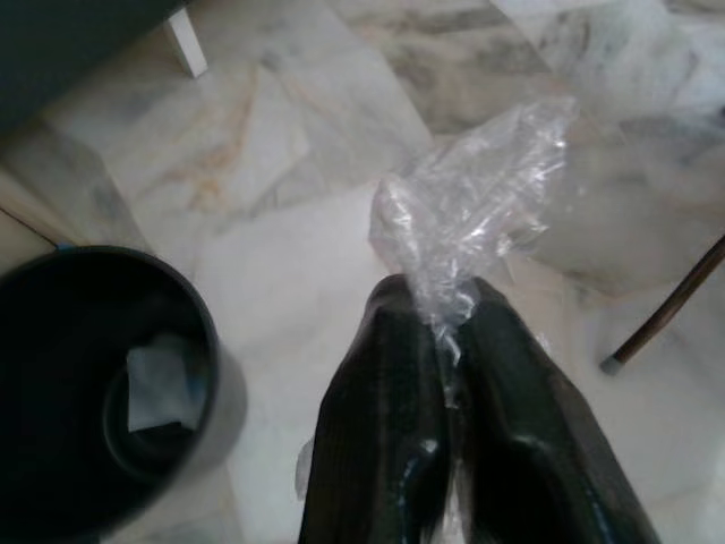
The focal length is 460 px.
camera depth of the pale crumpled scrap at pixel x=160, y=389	70.9 centimetres
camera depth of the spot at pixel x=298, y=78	94.9 centimetres
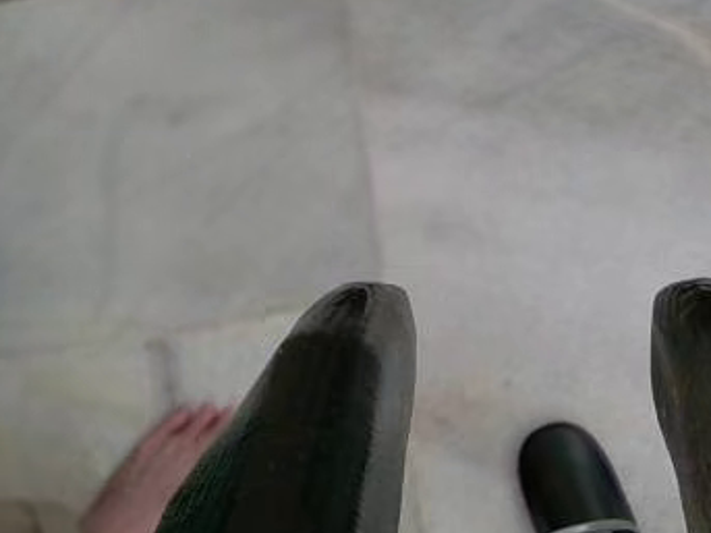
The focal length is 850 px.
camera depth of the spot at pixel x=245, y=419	7.1 centimetres
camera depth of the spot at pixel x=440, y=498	64.6 centimetres
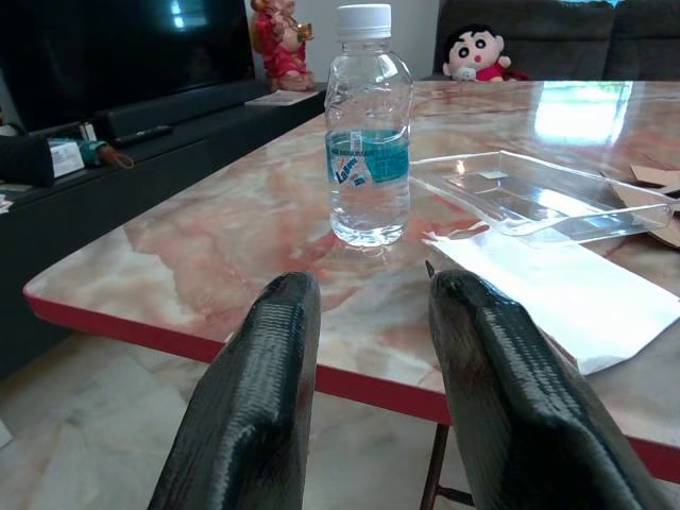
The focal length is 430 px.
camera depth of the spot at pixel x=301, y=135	57.7 centimetres
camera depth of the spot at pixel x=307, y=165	45.8 centimetres
